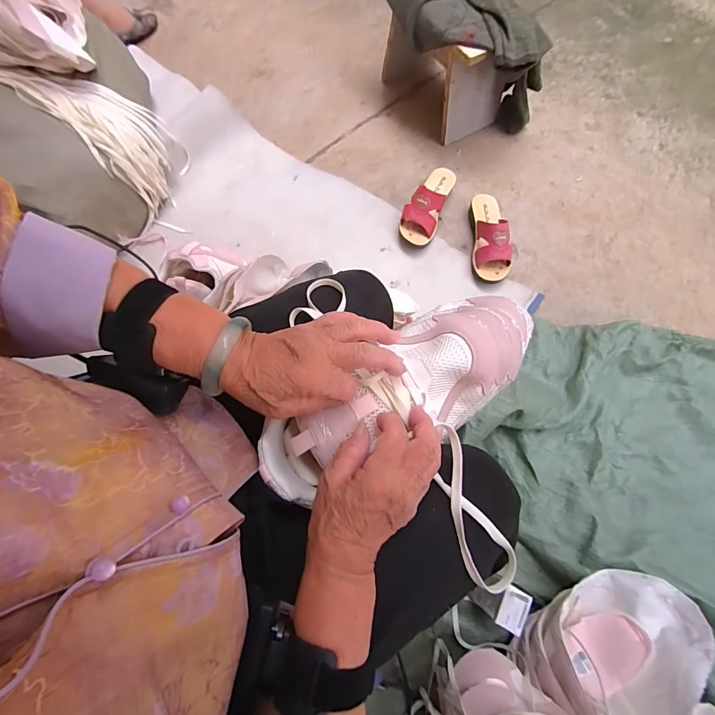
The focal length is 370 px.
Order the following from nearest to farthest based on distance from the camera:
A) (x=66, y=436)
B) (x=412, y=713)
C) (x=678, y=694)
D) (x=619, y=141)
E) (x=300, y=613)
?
(x=66, y=436) < (x=300, y=613) < (x=678, y=694) < (x=412, y=713) < (x=619, y=141)

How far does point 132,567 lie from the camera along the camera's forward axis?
0.611 ft

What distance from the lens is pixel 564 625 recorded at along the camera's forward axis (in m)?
0.560

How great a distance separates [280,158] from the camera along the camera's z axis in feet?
3.155

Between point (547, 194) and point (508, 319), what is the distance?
73.8cm

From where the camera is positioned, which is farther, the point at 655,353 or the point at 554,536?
the point at 655,353

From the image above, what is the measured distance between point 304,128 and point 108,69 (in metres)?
0.507

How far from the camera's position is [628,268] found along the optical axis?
85.3 centimetres

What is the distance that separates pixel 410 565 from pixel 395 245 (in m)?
0.715

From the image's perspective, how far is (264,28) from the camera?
1.124 metres

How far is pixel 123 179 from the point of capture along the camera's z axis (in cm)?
79.3

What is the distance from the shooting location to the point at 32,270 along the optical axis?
228mm

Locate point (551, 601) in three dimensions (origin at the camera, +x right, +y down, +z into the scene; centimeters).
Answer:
(30.9, 38.8, 58.9)

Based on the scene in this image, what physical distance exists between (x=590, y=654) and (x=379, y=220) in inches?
34.65

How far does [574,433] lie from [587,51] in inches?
44.54

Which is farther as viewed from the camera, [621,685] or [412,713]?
[412,713]

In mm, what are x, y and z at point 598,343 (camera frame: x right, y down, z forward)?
(481, -29, 737)

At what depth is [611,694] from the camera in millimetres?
501

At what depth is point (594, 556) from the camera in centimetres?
64.6

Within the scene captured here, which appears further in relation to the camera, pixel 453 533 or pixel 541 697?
pixel 541 697

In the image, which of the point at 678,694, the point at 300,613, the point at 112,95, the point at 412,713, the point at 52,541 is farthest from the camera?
the point at 112,95

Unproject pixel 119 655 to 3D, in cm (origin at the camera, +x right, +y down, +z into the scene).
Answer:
(-11.4, 14.2, 17.7)

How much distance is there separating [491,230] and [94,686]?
86.2 centimetres
